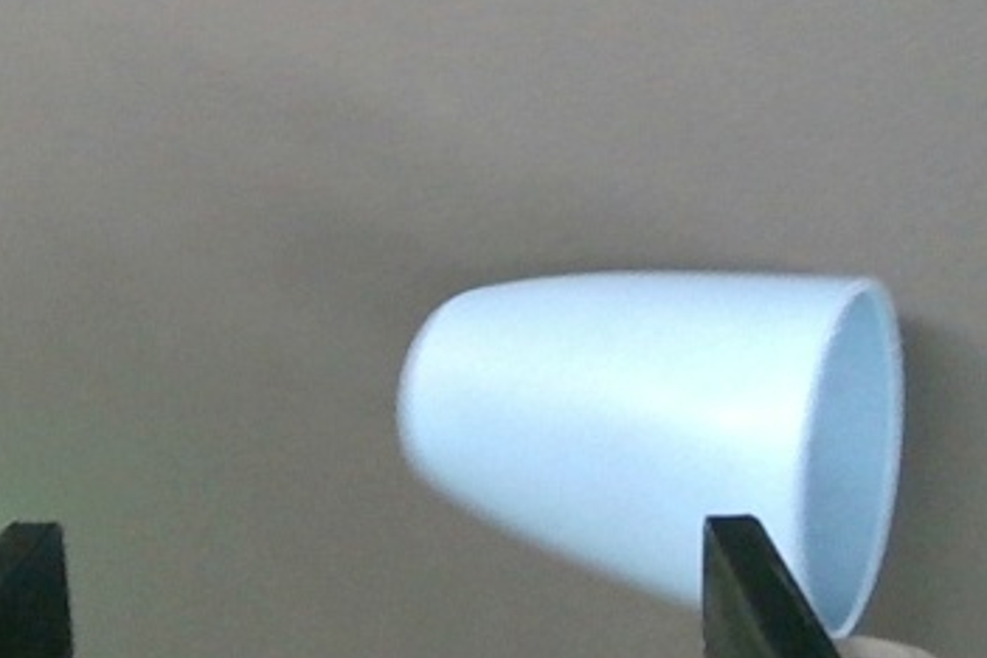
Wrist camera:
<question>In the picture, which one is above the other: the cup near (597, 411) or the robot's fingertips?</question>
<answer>The cup near (597, 411).</answer>
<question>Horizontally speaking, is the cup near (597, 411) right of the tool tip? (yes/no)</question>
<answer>Yes.</answer>
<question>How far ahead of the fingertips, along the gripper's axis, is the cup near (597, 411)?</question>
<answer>2.9 in forward.</answer>
